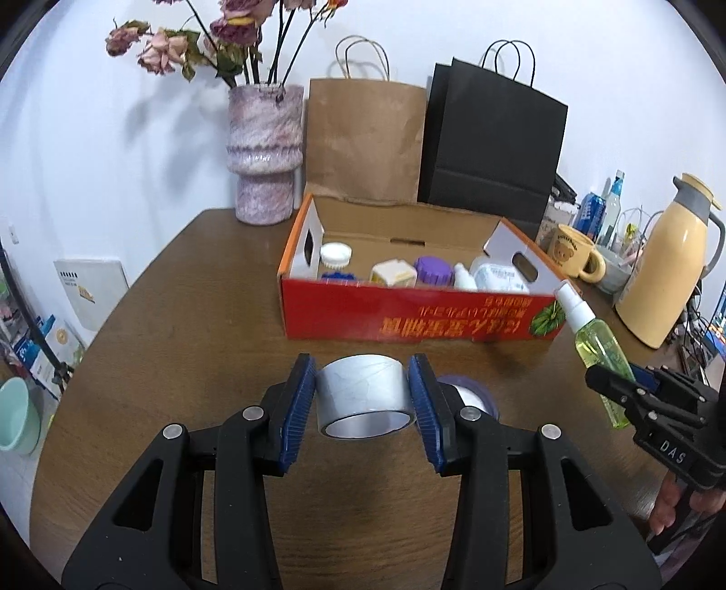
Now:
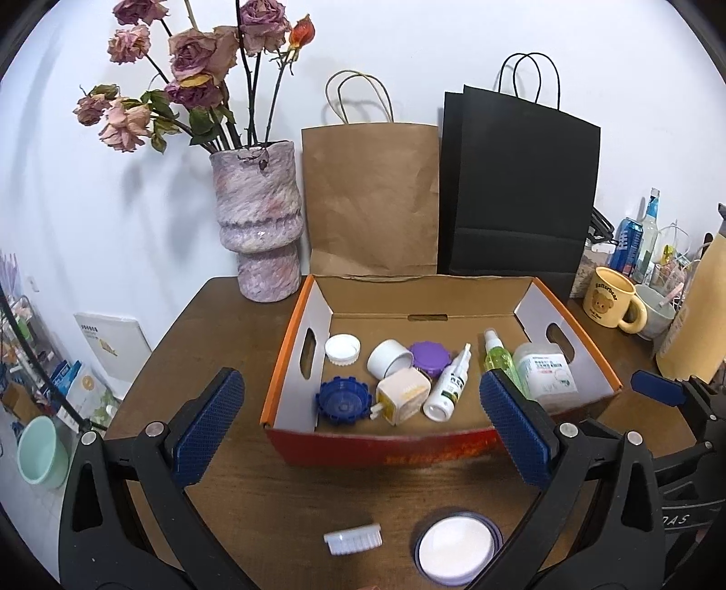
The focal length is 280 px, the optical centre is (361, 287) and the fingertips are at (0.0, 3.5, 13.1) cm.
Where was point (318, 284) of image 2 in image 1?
[315, 203]
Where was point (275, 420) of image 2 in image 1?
[290, 274]
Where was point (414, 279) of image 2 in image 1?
[398, 205]
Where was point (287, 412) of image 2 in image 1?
[297, 276]
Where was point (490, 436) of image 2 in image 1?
[473, 304]
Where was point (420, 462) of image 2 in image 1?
[411, 335]
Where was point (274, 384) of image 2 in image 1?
[287, 253]
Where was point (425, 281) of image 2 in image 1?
[407, 208]
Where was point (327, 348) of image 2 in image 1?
[322, 252]
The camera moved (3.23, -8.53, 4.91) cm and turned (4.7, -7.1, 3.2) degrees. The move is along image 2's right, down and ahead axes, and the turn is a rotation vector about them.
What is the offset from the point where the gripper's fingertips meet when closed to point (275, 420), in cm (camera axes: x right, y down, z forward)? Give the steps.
In image 1: (290, 274)
Lens distortion: too large to triangulate
Depth ≈ 18.0 cm
Right of the camera ≈ -6.2 cm
Down from the camera ≈ 9.7 cm
Offset = (right, down, depth) - fingertips = (-6.2, 9.7, 18.0) - (0.0, 3.5, 13.1) = (-6.2, 6.2, 4.9) cm
Would the fingertips close on that exact spot? no
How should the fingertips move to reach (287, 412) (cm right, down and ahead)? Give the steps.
In image 1: (297, 276)
Lens distortion: too large to triangulate
Depth ≈ 20.2 cm
Right of the camera ≈ -5.8 cm
Down from the camera ≈ 10.0 cm
Offset = (right, down, depth) - fingertips = (-5.8, 10.0, 20.2) - (0.0, 3.5, 13.1) = (-5.8, 6.5, 7.1) cm
Would the fingertips close on that exact spot? no
